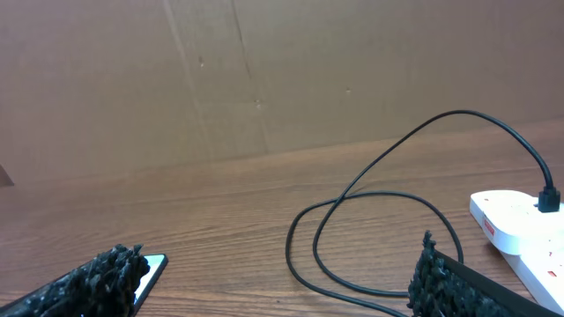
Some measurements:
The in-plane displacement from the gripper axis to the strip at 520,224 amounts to 0.218 meters right and 0.091 meters down.
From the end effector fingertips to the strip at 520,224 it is 0.275 meters.
